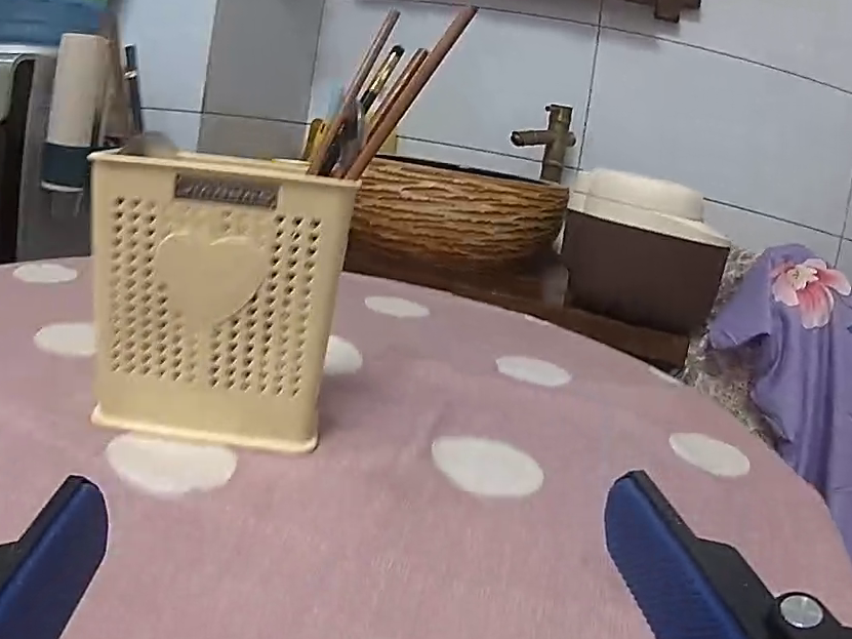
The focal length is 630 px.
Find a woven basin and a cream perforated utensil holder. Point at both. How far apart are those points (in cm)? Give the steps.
Woven basin: at (413, 209), depth ≈ 87.7 cm
Cream perforated utensil holder: at (213, 255), depth ≈ 31.6 cm
Gap across the image ≈ 18.6 cm
Depth gap = 87.7 − 31.6 = 56.1 cm
Total distance = √(gap across the image² + depth gap²) = √(18.6² + 56.1²) = 59.1 cm
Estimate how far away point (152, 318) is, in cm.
32.7
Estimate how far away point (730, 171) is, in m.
1.076
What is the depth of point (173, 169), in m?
0.302
